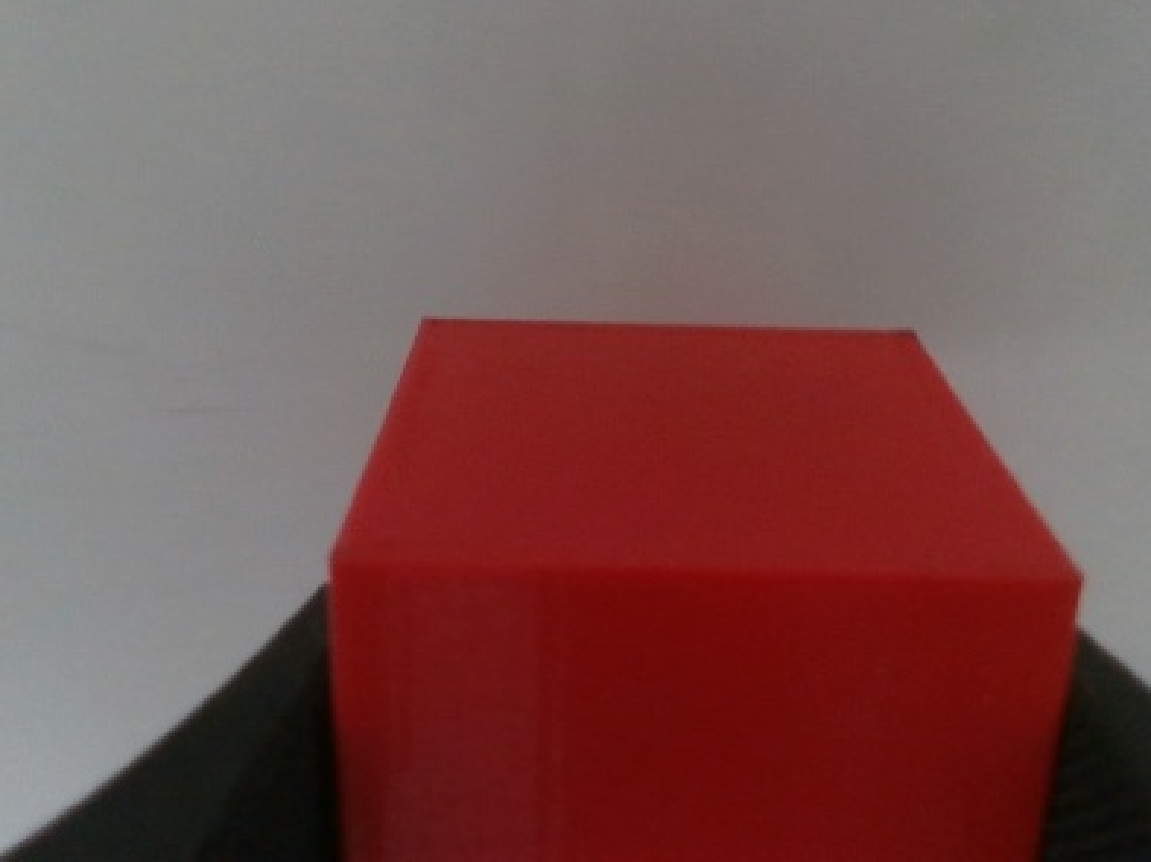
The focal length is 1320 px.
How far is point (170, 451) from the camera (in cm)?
17.6
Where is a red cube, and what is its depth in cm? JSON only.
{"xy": [705, 580], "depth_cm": 9.4}
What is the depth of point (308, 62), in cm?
16.1
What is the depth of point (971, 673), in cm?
9.6
